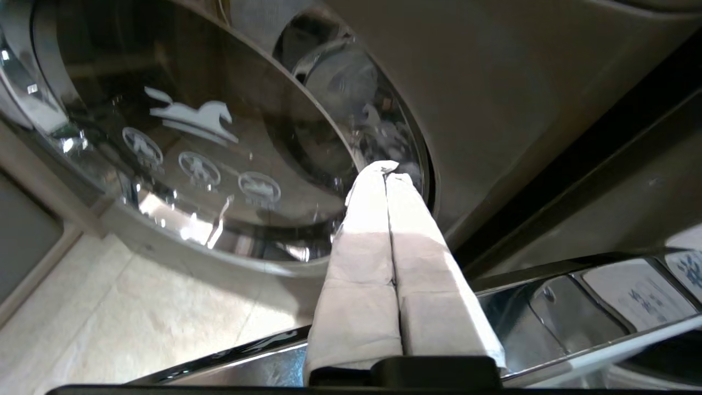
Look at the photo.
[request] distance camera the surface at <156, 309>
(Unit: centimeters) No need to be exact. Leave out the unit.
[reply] 88
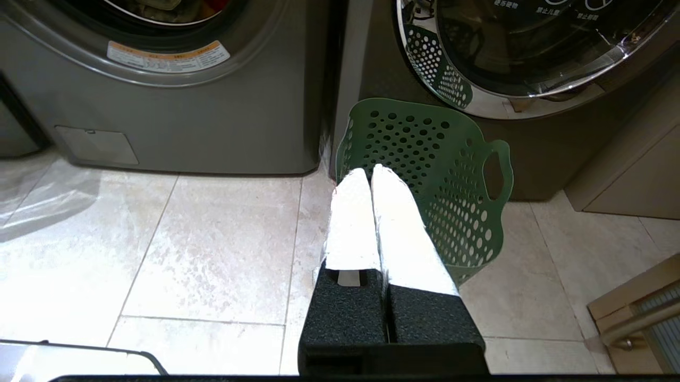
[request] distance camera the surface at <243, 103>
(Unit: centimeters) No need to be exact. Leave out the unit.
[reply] 76
